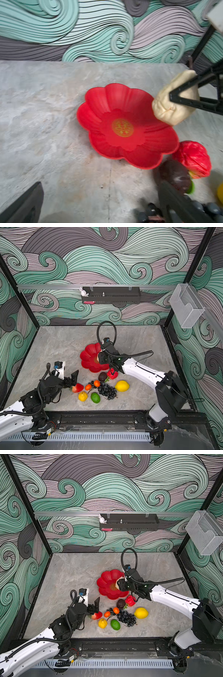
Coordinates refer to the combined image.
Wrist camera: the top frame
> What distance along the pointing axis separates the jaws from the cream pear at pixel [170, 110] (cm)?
Around 12.8 cm
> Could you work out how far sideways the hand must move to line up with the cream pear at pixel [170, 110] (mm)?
120 mm right
